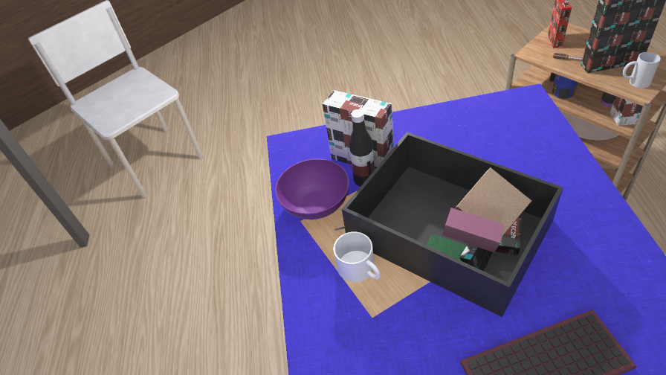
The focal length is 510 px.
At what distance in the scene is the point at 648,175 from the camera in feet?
8.158

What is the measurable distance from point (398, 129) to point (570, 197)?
0.505m

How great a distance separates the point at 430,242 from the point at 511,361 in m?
0.310

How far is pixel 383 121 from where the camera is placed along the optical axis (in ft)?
4.206

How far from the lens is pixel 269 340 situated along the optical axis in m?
2.143

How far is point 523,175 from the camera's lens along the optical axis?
1.188 meters

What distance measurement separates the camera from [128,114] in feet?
8.365

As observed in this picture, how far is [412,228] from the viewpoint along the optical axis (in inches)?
50.04

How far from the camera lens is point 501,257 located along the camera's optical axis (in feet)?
3.888

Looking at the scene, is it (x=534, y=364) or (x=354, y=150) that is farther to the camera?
(x=354, y=150)

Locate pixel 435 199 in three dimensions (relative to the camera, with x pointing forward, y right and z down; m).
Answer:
(1.325, 0.263, 0.030)

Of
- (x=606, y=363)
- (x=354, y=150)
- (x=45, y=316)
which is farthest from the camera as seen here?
(x=45, y=316)

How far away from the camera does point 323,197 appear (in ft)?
4.506

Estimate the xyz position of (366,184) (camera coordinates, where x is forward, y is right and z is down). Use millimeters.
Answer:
(1230, 81, -8)

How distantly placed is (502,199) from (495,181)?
4.3cm

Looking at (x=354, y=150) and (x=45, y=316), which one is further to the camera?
(x=45, y=316)

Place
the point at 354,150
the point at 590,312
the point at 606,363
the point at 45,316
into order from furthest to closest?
the point at 45,316 → the point at 354,150 → the point at 590,312 → the point at 606,363

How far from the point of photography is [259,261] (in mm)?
2420

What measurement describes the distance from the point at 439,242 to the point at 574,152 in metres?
0.495

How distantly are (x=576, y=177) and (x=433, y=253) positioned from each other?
0.506 meters

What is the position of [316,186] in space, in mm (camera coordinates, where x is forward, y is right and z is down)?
(1399, -46, -3)

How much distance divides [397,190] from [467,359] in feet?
1.586
